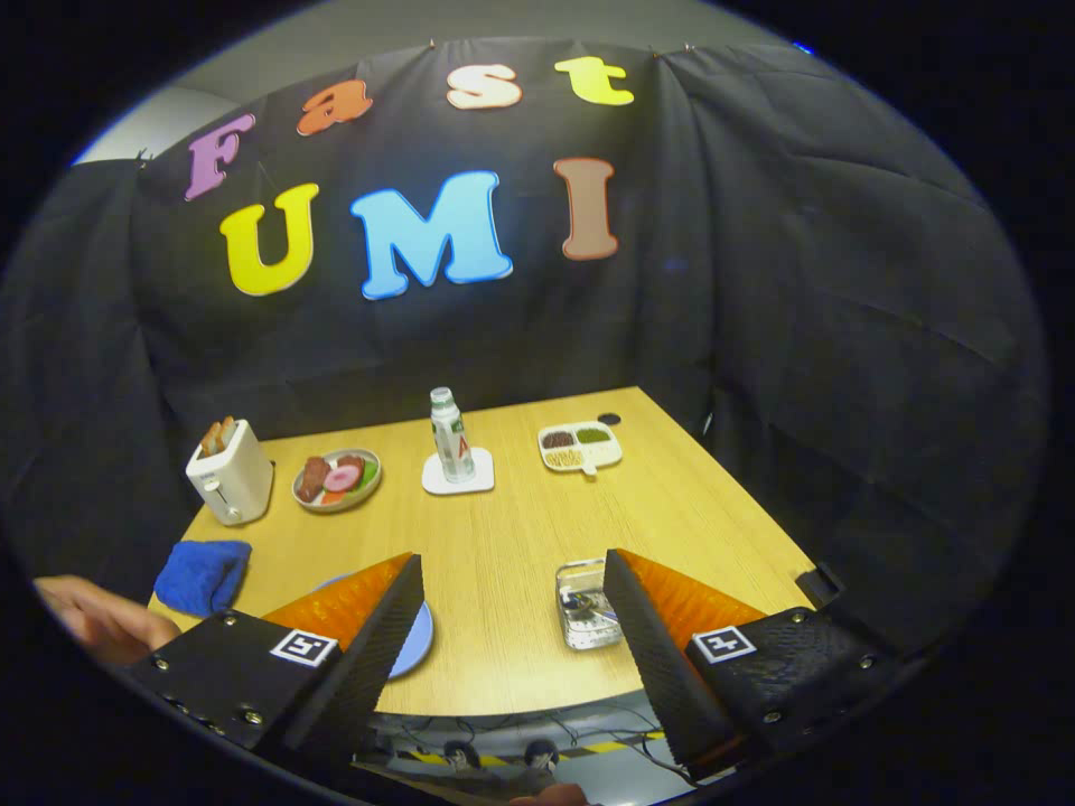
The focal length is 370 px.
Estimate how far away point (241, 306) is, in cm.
69.8
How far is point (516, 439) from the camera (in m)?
0.807
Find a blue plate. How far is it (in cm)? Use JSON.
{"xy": [422, 630], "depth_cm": 37.1}
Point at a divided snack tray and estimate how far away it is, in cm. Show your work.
Location: (586, 455)
Edge pixels: (541, 453), (620, 445)
Apparent span = sqrt((620 - 541)^2 + (453 - 445)^2) = 79 px
Physical span ≈ 15.9 cm
Depth = focal length * physical span / apparent span = 370 * 15.9 / 79 = 74.5 cm
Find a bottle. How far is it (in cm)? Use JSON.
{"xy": [447, 423], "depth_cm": 60.7}
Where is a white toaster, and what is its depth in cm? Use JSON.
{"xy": [233, 474], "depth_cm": 53.9}
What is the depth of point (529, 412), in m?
0.914
